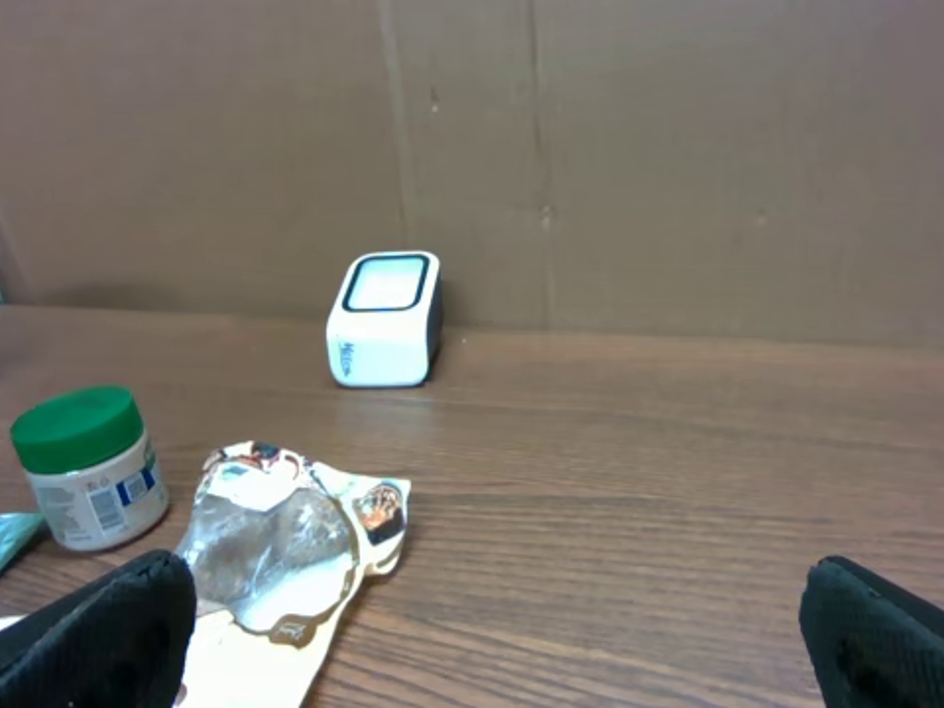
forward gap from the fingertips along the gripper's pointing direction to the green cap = 25 centimeters
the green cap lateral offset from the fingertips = left: 25 centimeters
